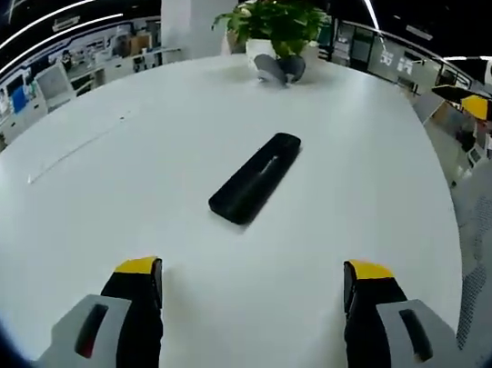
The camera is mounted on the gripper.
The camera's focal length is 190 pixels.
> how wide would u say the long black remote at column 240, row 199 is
4.0 cm.
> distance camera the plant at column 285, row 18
43.8 cm.
